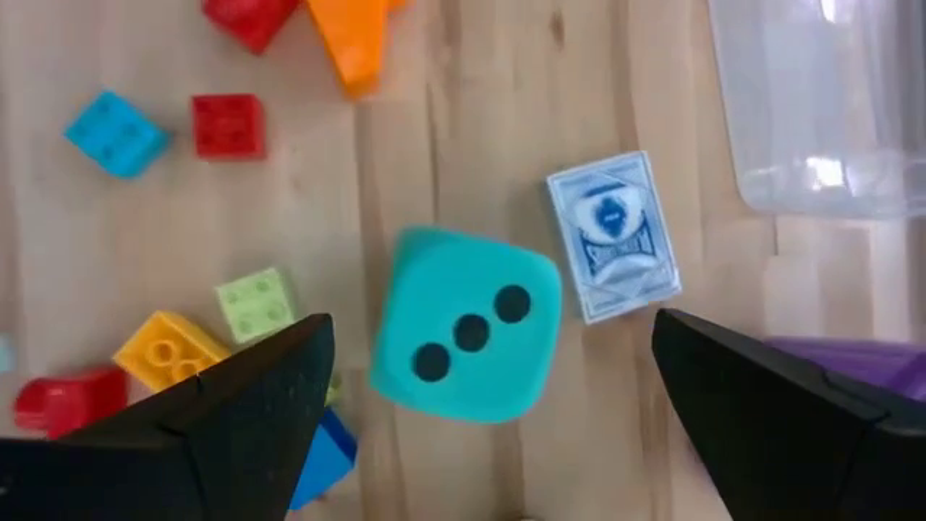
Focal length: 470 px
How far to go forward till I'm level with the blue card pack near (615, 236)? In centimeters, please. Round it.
18
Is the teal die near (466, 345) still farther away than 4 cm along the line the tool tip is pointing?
Yes.
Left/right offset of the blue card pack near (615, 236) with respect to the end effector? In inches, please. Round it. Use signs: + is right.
+3
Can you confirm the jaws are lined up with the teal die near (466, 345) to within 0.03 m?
No.
